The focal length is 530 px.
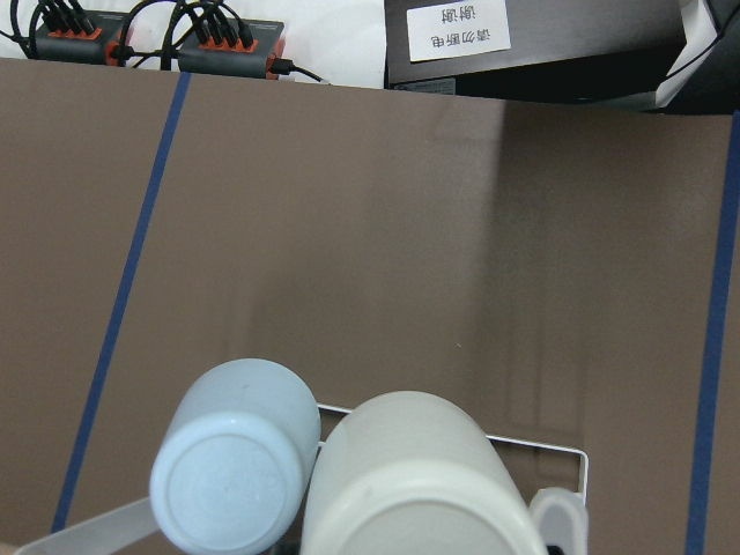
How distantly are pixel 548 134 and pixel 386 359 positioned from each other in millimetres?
190

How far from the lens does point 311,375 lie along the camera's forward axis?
0.363 m

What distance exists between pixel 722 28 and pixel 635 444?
376 mm

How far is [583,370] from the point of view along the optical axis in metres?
0.335

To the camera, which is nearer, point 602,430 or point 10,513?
point 602,430

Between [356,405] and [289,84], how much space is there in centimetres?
24.5

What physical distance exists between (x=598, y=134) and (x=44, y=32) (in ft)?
1.797

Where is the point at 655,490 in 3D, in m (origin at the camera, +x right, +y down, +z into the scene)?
(0.168, 0.127, 0.315)

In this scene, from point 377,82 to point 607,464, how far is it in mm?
380

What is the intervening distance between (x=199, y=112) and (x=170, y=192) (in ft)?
0.221

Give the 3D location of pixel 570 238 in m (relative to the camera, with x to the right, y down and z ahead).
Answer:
(0.131, -0.024, 0.353)

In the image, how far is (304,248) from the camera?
38.2 cm

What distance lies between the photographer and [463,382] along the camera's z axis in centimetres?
34.6

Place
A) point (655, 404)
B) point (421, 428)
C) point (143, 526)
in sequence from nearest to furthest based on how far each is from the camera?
1. point (421, 428)
2. point (143, 526)
3. point (655, 404)

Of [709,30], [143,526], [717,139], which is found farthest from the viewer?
[709,30]

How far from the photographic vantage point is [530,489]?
326 millimetres

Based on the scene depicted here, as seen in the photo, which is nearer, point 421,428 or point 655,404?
point 421,428

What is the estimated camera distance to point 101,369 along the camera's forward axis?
1.278 ft

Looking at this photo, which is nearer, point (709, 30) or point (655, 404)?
point (655, 404)

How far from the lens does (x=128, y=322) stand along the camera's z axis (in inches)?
15.49

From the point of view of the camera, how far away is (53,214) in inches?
16.65

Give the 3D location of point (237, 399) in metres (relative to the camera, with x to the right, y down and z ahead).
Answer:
(-0.057, 0.053, 0.228)

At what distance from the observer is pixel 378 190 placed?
15.03 inches
